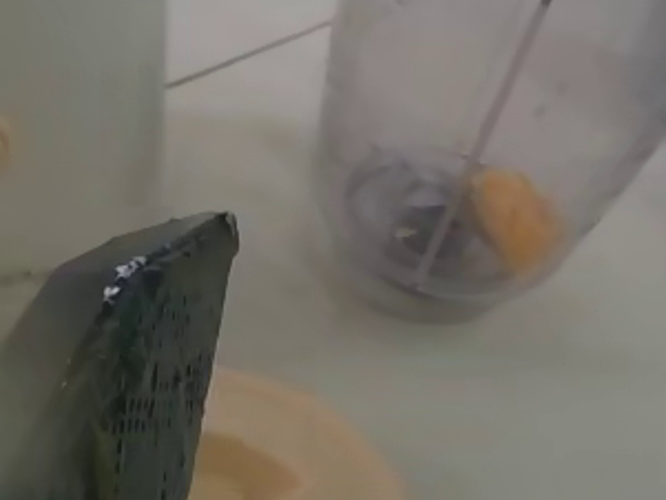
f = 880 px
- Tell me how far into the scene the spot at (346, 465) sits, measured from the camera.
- It's 24.2 centimeters away.
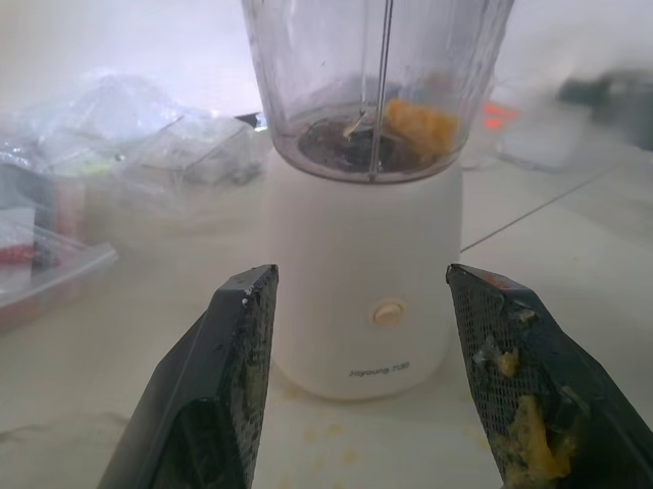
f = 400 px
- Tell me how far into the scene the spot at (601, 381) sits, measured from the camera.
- It's 6.1 centimeters away.
